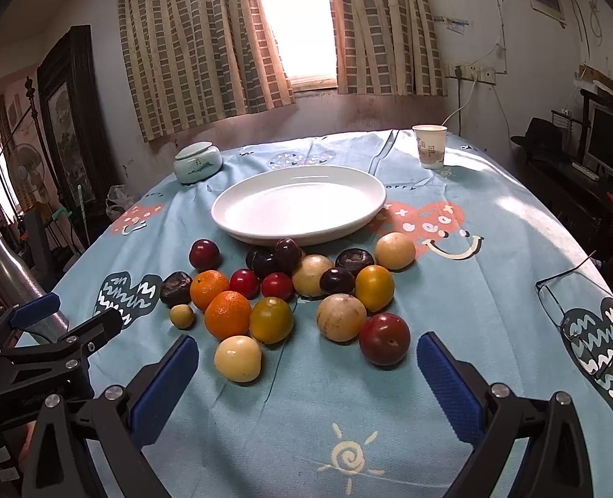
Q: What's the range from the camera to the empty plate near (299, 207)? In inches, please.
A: 16.0 inches
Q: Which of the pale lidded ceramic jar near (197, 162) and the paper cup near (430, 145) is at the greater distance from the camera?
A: the pale lidded ceramic jar
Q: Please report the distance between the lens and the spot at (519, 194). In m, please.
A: 0.336 meters
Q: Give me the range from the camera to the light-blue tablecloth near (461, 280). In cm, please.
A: 23.8 centimeters
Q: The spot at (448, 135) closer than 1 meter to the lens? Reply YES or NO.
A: YES
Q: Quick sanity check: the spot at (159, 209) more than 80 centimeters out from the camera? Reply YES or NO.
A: NO
